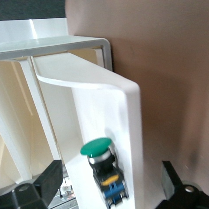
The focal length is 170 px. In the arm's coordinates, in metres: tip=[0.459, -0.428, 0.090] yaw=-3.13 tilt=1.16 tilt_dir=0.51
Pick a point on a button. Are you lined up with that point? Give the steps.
Button: at (103, 167)
Going straight down, the gripper lands at: (126, 163)
Error right in the image ≈ -0.025 m
Error up in the image ≈ -0.025 m
Image right, in the arm's axes = (cos(yaw), sin(yaw)) = (cos(-3.13), sin(-3.13)) = (-1.000, -0.012)
Image up, in the arm's axes = (-sin(yaw), cos(yaw)) = (0.012, -1.000)
Move = error right * image right + error up * image up = -0.025 * (-1.000, -0.012) + (-0.025) * (0.012, -1.000) = (0.025, 0.025) m
Target = tip + move = (0.459, -0.428) + (0.025, 0.025) = (0.484, -0.403) m
Length of the move = sqrt(0.025^2 + 0.025^2) = 0.035 m
Lined up (within 0.02 m)? 0.035 >= 0.02, so no
